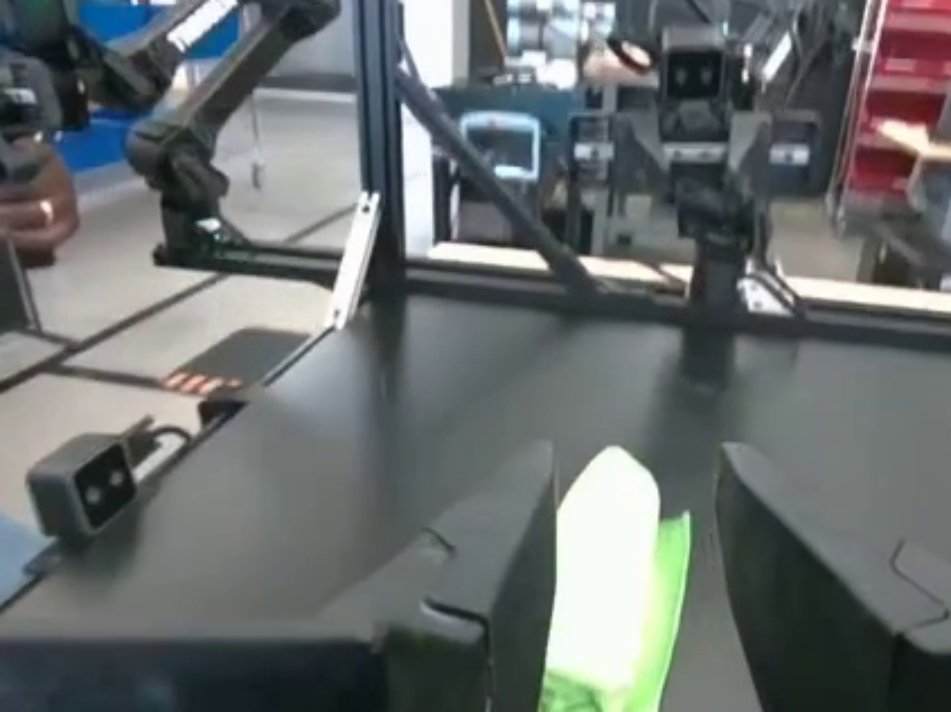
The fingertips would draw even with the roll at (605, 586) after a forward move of 18.8 centimetres.
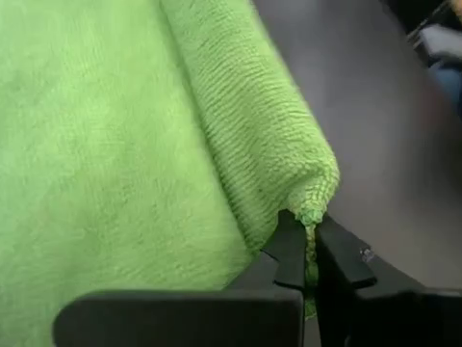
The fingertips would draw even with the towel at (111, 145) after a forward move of 1.5 centimetres.
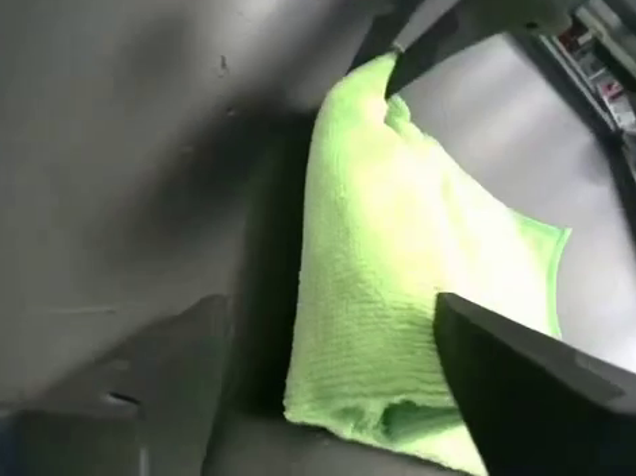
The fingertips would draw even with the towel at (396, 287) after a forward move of 0.5 centimetres.
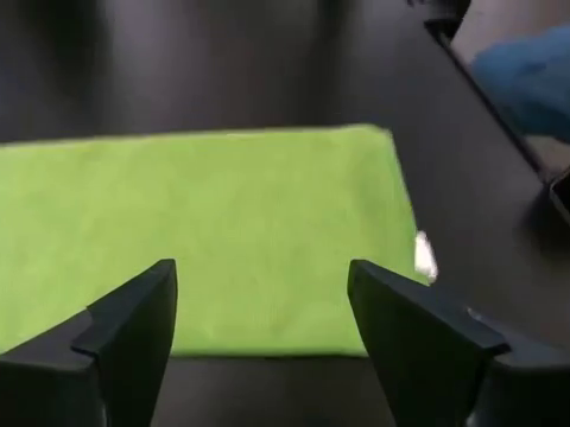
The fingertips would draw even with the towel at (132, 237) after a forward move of 13.0 centimetres.
